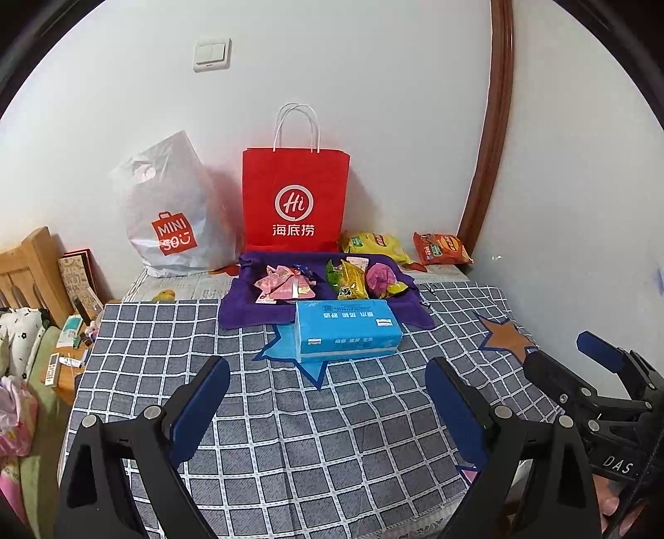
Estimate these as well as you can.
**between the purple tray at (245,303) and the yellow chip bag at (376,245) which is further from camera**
The yellow chip bag.

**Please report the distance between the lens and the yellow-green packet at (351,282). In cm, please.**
46.4 centimeters.

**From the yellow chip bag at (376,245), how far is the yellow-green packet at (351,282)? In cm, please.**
24.0 centimeters.

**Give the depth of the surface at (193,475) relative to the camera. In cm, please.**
20.4 centimeters.

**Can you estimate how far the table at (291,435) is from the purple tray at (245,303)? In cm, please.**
23.4 centimeters.

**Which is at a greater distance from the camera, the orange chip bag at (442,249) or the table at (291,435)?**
The orange chip bag.

